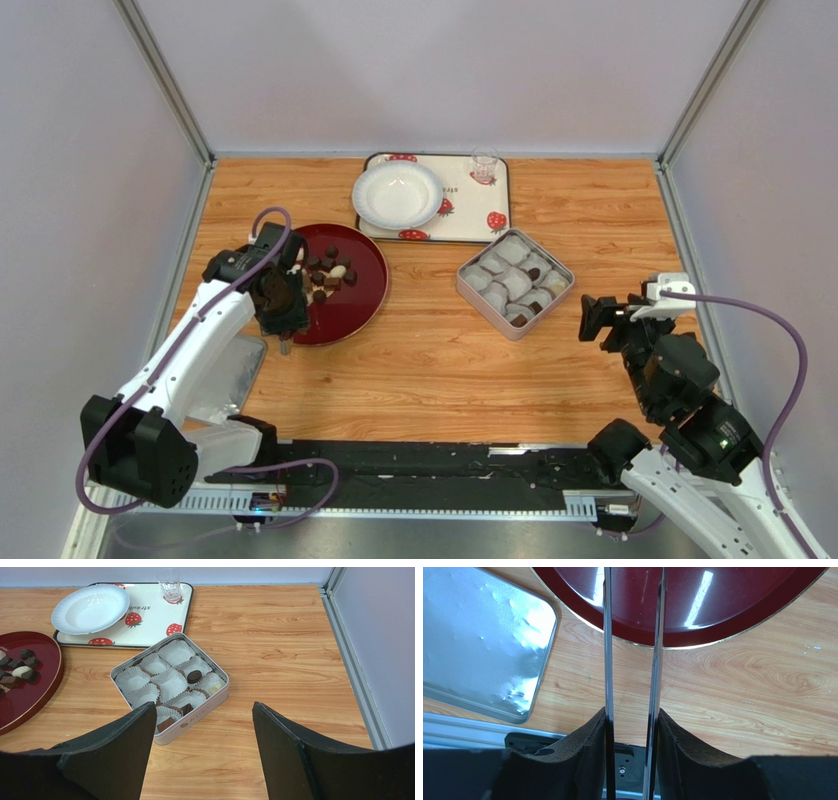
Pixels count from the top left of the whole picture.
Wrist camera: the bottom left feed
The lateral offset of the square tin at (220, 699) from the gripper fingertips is 3.2cm to the right.
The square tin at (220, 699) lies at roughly 41.4cm from the camera.
